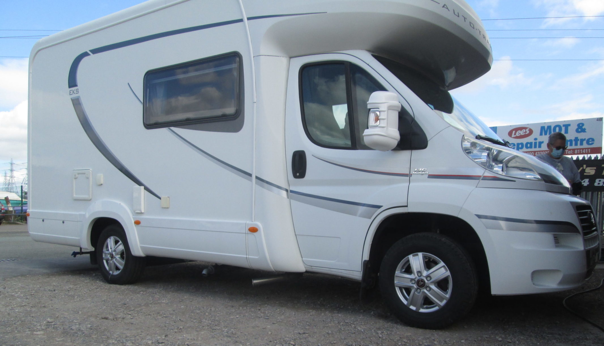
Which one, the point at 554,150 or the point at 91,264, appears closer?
the point at 554,150

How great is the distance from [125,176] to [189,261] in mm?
1283

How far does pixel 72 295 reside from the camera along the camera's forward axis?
5.52 metres

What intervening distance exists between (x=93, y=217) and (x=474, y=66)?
4.84 m

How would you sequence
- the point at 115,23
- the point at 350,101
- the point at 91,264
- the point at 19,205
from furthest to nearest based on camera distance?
the point at 19,205 > the point at 91,264 > the point at 115,23 > the point at 350,101

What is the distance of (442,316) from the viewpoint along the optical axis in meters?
3.80

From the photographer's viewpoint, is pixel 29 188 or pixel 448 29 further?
pixel 29 188

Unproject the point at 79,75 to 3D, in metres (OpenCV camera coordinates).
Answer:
(-2.91, -1.27, 6.39)

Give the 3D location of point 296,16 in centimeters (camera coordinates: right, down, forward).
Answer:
(-5, -143, 448)

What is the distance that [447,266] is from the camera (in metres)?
3.78

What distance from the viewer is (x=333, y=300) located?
5.12m

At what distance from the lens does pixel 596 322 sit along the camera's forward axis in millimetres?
4176

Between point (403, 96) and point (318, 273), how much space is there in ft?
5.78

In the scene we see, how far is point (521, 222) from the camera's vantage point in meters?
3.53

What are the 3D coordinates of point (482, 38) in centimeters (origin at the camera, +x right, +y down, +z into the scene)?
(181, -134, 491)

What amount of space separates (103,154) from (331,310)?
3.45 metres

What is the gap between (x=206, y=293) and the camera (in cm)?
570

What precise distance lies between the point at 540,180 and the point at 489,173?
0.37m

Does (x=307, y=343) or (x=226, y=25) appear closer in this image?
(x=307, y=343)

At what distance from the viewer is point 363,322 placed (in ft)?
13.9

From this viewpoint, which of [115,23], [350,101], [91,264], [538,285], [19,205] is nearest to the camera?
[538,285]

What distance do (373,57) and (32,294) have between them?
458 centimetres

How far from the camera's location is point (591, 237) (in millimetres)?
3852
